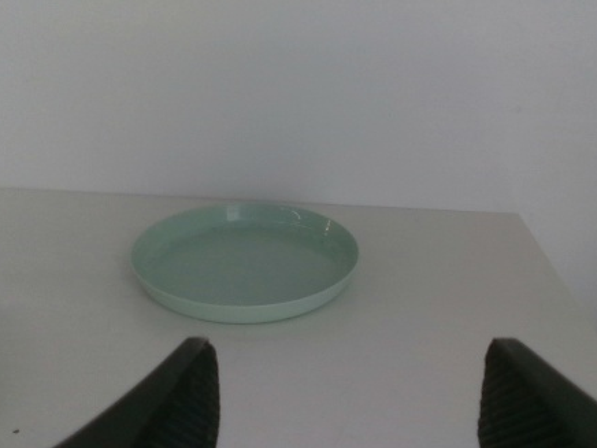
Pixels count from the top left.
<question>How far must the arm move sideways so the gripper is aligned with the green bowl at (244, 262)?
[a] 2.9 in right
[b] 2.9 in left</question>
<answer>[b]</answer>
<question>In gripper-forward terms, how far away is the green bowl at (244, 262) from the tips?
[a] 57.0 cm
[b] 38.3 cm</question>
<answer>[b]</answer>
